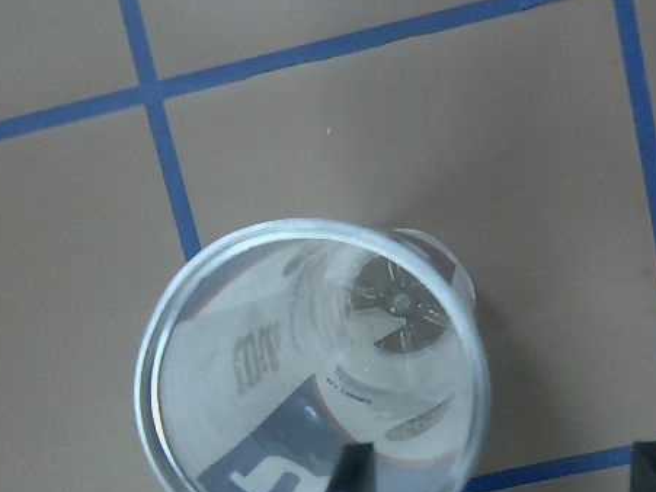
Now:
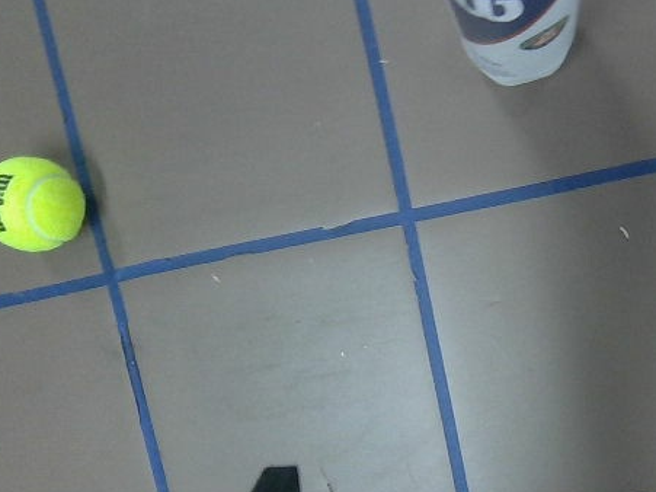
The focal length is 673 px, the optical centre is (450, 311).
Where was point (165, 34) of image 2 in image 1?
out of view
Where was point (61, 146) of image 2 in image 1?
out of view
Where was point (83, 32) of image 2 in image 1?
out of view
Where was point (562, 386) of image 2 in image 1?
out of view
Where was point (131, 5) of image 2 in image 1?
out of view
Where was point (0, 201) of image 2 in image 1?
out of view
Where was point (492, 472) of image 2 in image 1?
out of view
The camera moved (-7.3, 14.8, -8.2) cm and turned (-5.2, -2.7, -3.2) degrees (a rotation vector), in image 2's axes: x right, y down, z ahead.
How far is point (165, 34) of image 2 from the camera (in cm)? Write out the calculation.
Same point in image 1: out of view, so can't triangulate
Estimated depth ≈ 49.3 cm
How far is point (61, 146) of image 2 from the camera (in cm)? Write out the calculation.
Same point in image 1: out of view, so can't triangulate
Estimated depth ≈ 51.1 cm
